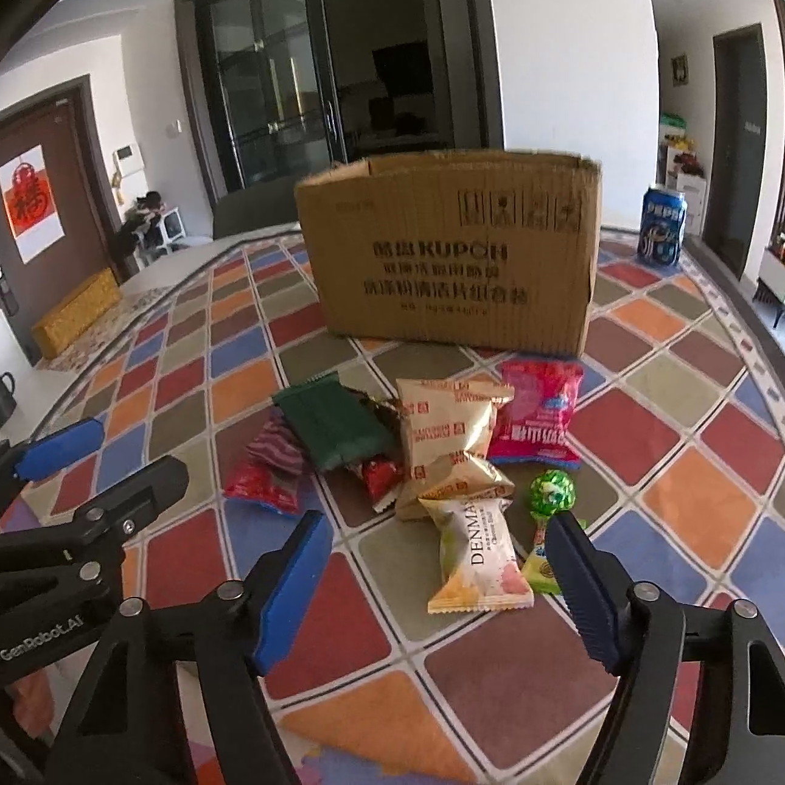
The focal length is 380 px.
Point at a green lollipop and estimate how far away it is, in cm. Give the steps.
Pixel: (552, 489)
Edges: (529, 504), (573, 482)
Size in pixels = √((573 - 529)² + (504 - 482)²) = 49 px
True size ≈ 2.6 cm
Distance from the camera = focal length · true size / size in pixels = 380 · 2.6 / 49 = 20.2 cm
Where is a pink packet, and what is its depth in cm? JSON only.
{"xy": [532, 423], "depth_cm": 21.6}
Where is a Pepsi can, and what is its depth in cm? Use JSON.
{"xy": [664, 206], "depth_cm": 35.9}
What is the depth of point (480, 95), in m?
1.047
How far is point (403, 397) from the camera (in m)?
0.210
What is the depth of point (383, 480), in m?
0.209
